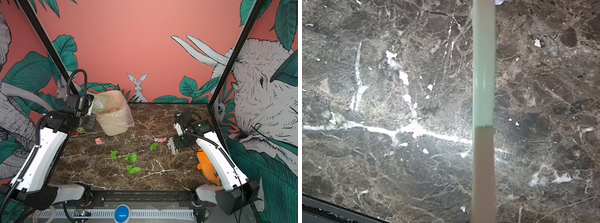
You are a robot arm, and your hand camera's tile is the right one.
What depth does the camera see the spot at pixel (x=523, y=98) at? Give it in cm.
I'd estimate 29.5 centimetres.
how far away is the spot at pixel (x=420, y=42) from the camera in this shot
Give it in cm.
I'd estimate 29.9 centimetres.
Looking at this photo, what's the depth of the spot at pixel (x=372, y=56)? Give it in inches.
About 12.3 inches from the camera.
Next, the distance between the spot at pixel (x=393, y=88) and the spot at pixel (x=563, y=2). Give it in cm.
My estimate is 18.7 centimetres.
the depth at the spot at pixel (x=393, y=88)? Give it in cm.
I'd estimate 31.9 centimetres.
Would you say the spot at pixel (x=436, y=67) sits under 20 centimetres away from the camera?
No
